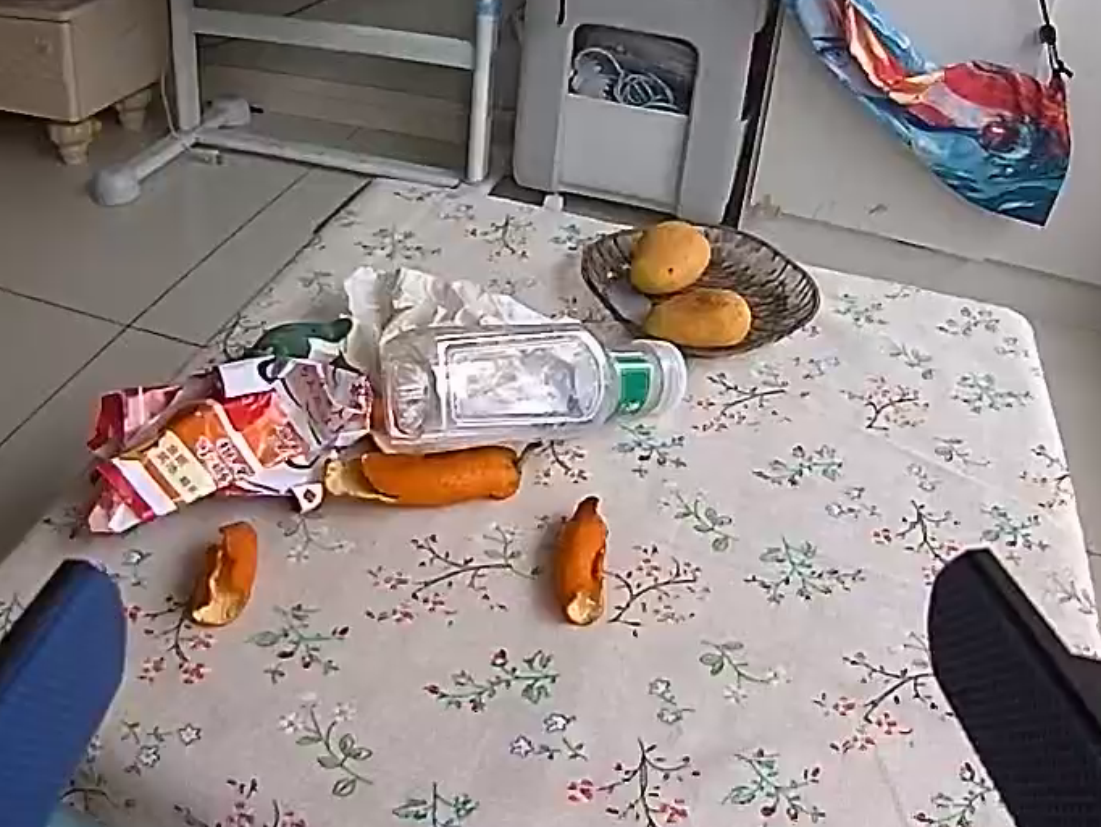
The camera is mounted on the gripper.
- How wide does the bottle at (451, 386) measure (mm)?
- roughly 54mm
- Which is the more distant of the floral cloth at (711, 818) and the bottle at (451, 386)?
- The bottle, I'd say.
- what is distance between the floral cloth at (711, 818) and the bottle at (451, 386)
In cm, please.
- They're about 21.5cm apart.
